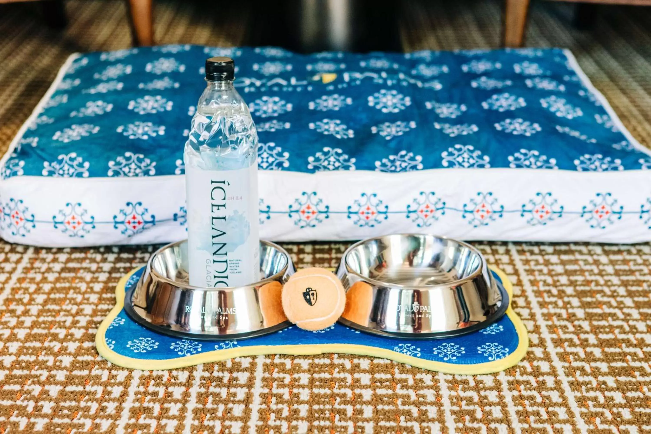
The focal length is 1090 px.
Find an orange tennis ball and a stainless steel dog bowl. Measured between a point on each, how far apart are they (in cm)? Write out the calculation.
Orange tennis ball: at (313, 298), depth: about 116.9 cm
Stainless steel dog bowl: at (418, 287), depth: about 116.6 cm
Offset across the image: about 11.3 cm
Depth offset = 116.9 - 116.6 = 0.3 cm
Straight-line distance = sqrt(offset across the image^2 + depth offset^2) = sqrt(11.3^2 + 0.3^2) = 11.3 cm
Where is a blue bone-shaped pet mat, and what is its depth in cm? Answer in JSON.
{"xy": [303, 341], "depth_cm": 119.3}
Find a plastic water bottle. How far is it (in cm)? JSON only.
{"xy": [222, 184], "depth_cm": 113.4}
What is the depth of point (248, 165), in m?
1.145
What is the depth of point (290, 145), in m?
1.425
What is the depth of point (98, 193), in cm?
136.7
